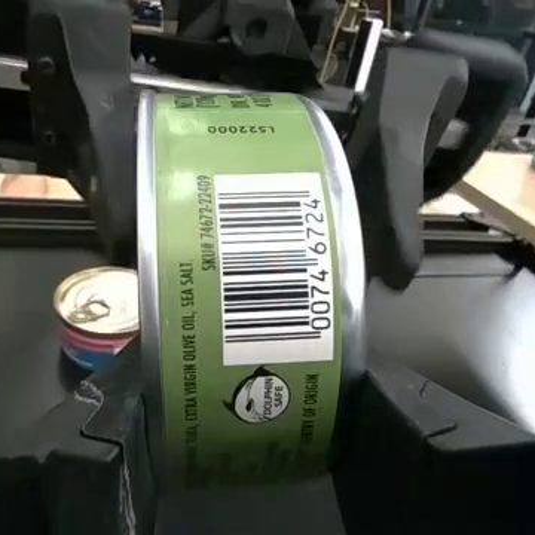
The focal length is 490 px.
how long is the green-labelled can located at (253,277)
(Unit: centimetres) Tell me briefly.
The estimate for the length of the green-labelled can located at (253,277) is 6.8 cm.
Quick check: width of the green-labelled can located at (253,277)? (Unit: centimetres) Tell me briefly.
The green-labelled can located at (253,277) is roughly 3.4 cm across.
